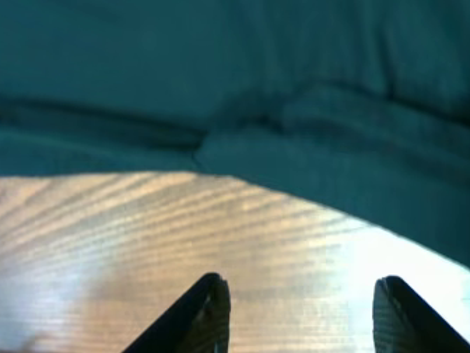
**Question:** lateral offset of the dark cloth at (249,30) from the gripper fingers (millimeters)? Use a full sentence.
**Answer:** Taken left-right from the claw, the dark cloth at (249,30) is located 31 millimeters to the left.

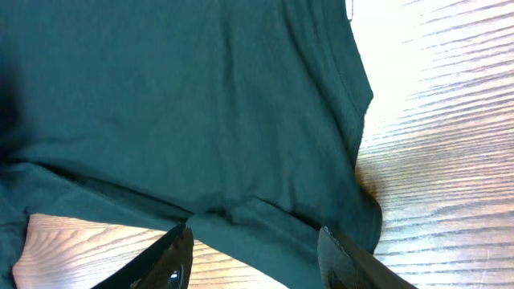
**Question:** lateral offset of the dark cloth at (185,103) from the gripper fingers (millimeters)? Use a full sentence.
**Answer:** Taken left-right from the claw, the dark cloth at (185,103) is located 78 millimeters to the left.

